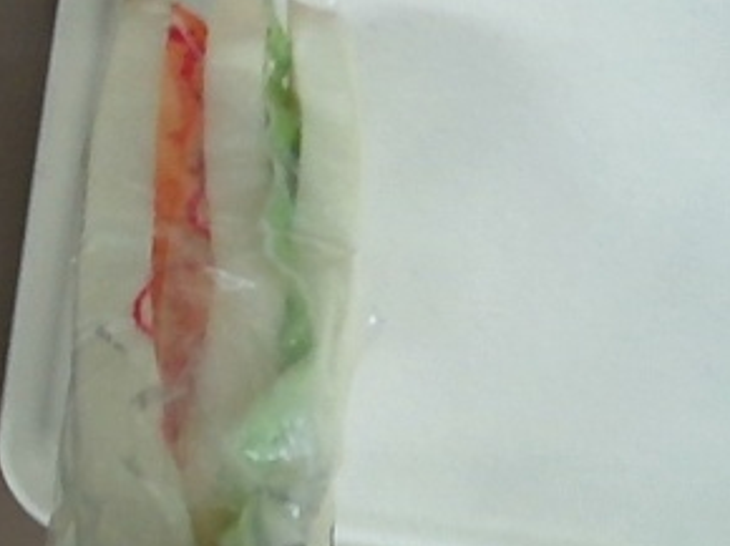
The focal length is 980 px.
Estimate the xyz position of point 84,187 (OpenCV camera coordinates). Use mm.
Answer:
(-78, -24, 267)

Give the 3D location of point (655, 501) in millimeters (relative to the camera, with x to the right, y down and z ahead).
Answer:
(97, 76, 337)

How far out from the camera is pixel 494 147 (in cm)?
28.0

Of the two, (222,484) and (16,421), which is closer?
(222,484)

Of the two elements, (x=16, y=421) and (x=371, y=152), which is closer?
(x=371, y=152)

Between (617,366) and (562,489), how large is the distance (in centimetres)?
4.7

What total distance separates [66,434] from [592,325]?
20.4cm

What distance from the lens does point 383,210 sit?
0.284 m

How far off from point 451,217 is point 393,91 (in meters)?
0.042

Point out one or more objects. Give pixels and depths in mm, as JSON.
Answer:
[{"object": "wrapped sandwich", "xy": [212, 310], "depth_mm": 146}]

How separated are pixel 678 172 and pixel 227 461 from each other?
19.9 cm

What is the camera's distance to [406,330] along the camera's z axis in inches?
11.86

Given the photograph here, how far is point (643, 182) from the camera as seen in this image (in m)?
0.289

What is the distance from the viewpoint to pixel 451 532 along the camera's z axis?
33.4 centimetres

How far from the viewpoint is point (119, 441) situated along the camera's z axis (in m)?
0.133

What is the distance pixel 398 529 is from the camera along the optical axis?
331 mm

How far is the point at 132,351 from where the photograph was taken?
0.141 meters

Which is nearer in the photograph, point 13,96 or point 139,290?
point 139,290
